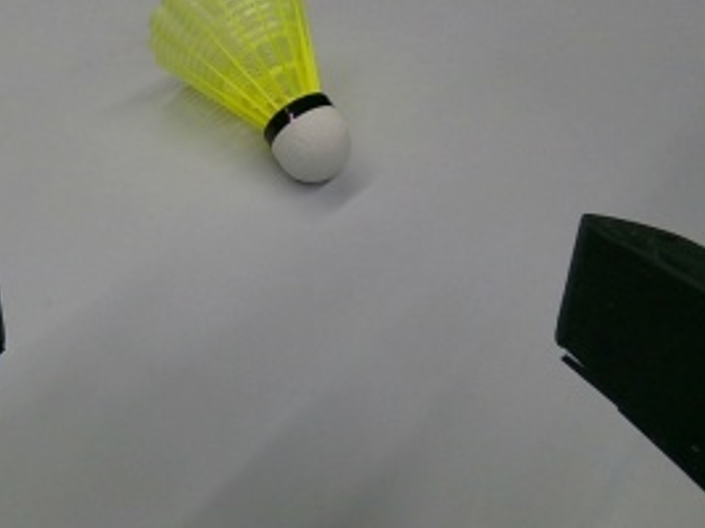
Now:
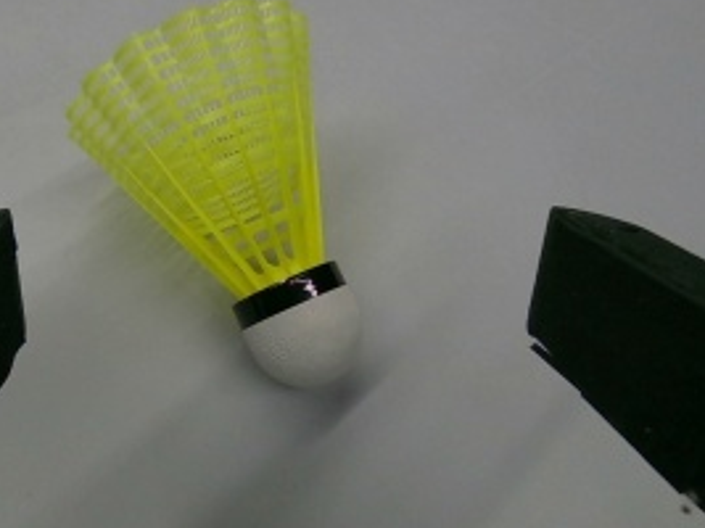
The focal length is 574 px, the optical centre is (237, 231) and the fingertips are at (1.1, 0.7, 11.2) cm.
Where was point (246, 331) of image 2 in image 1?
[273, 145]
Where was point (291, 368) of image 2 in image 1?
[300, 161]
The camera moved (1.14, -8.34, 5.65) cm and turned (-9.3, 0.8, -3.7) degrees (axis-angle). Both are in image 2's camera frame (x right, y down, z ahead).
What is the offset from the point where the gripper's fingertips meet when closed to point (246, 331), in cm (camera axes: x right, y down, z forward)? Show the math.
In image 1: (273, 145)
Lens distortion: small
Without the rotation = (273, 145) rotated by (9.3, -0.8, 3.7) degrees = (275, 49)
Disparity in y = 49 - 331 = -282 px
Pixels from centre = 49 - 231 = -182 px
Depth = (focal length · move down - pixels from centre · move ahead) / disparity = (574 · (-8.34) - (-182) · 5.65) / (-282) = (-4787.16 - (-1028.3)) / (-282) = -3758.86 / (-282) = 13.3 cm
Right of the camera = (x - centre x) · depth / focal length = (246 - 237) · 13.3 / 574 = 0.2 cm
Down from the camera = (y - centre y) · depth / focal length = (331 - 231) · 13.3 / 574 = 2.3 cm
From the fingertips = (right, down, depth) - fingertips = (0.2, 2.3, 13.3) - (1.1, 0.7, 11.2) = (-0.9, 1.6, 2.1) cm
Between the fingers? no
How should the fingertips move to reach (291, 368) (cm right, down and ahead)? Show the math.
In image 1: (300, 161)
Lens distortion: small
Without the rotation = (300, 161) rotated by (9.3, -0.8, 3.7) degrees = (301, 68)
Disparity in y = 68 - 368 = -300 px
Pixels from centre = 68 - 231 = -163 px
Depth = (focal length · move down - pixels from centre · move ahead) / disparity = (574 · (-8.34) - (-163) · 5.65) / (-300) = (-4787.16 - (-920.95)) / (-300) = -3866.21 / (-300) = 12.9 cm
Right of the camera = (x - centre x) · depth / focal length = (291 - 237) · 12.9 / 574 = 1.2 cm
Down from the camera = (y - centre y) · depth / focal length = (368 - 231) · 12.9 / 574 = 3.1 cm
From the fingertips = (right, down, depth) - fingertips = (1.2, 3.1, 12.9) - (1.1, 0.7, 11.2) = (0.1, 2.4, 1.7) cm
Between the fingers? no
